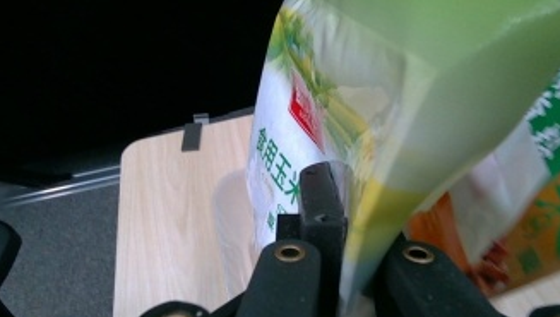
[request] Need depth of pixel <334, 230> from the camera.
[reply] Approximately 8 centimeters.
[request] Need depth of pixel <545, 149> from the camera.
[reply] Approximately 23 centimeters.
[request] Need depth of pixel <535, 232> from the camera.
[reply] Approximately 21 centimeters.
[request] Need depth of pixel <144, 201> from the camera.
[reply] Approximately 41 centimeters.
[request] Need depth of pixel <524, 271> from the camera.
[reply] Approximately 21 centimeters.
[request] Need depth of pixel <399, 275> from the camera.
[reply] Approximately 7 centimeters.
